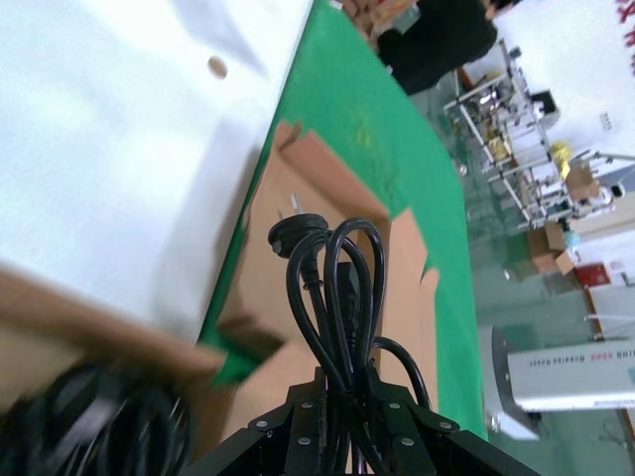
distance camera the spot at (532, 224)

The spot at (532, 224) has a depth from the camera of 518 centimeters.

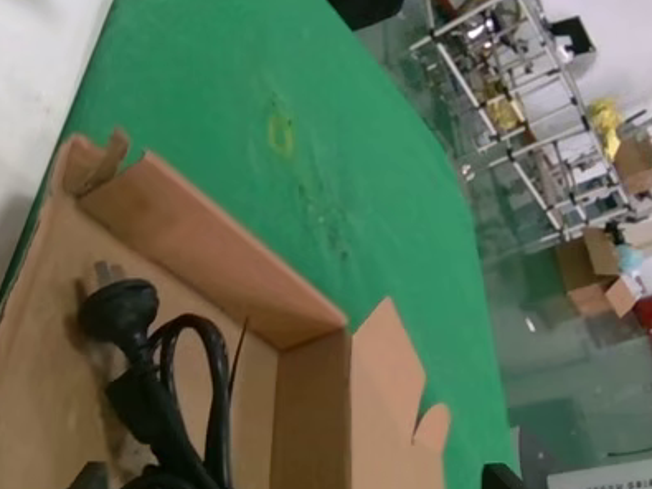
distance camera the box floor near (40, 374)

The box floor near (40, 374) has a depth from the camera of 26 centimeters.

